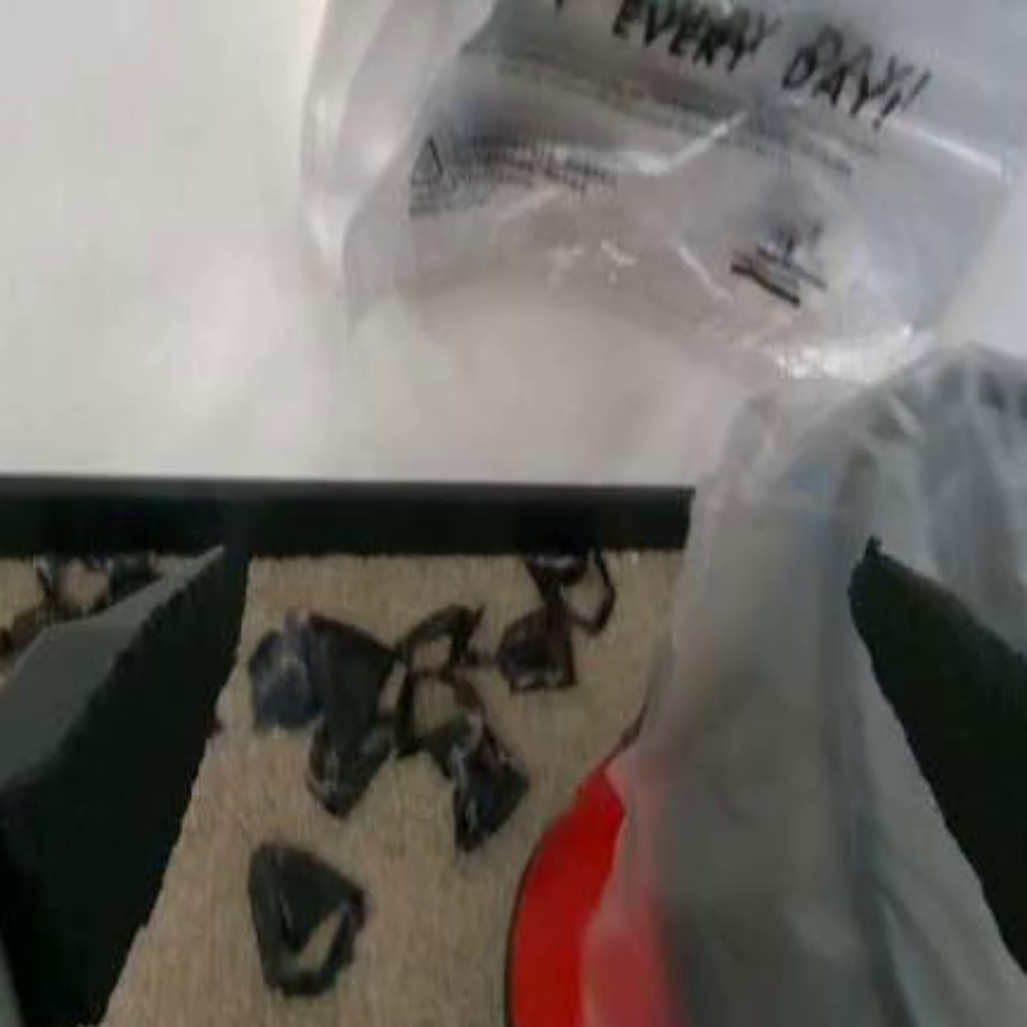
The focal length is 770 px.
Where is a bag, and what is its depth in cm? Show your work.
Pixel: (779, 176)
Opposite edges: (306, 188), (1006, 188)
Span in pixels = 1006 - 306 = 700 px
Physical span: about 31.4 cm
Depth = focal length * physical span / span in pixels = 770 * 31.4 / 700 = 34.5 cm
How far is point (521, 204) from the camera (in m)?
0.39
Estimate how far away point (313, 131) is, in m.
0.32
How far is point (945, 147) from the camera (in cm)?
34.0
